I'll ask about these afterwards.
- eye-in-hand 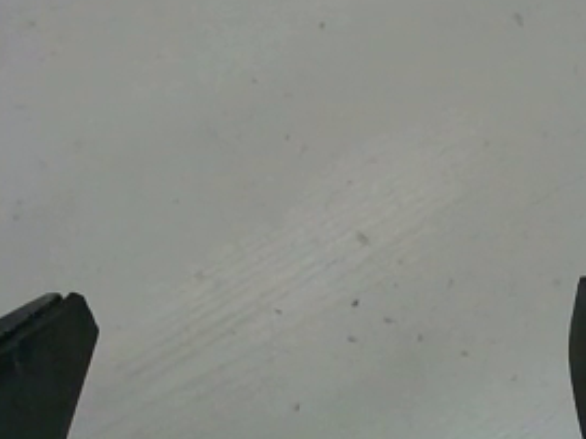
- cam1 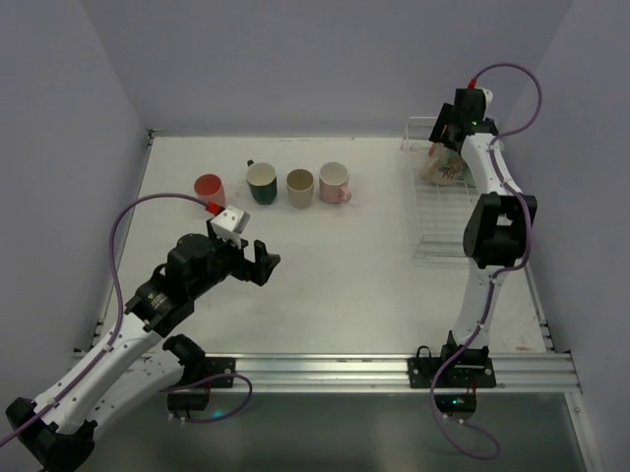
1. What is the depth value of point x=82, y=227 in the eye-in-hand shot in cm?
35.7 centimeters
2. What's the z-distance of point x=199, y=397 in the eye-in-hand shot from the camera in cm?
34.2 centimeters
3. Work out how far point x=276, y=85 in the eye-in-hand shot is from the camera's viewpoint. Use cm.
38.8 centimeters
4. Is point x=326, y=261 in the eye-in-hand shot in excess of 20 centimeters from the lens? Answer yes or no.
yes
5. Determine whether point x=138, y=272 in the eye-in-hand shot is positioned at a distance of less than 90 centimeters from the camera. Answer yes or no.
yes
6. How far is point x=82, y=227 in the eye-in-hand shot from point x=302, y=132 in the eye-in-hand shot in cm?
10.4 centimeters
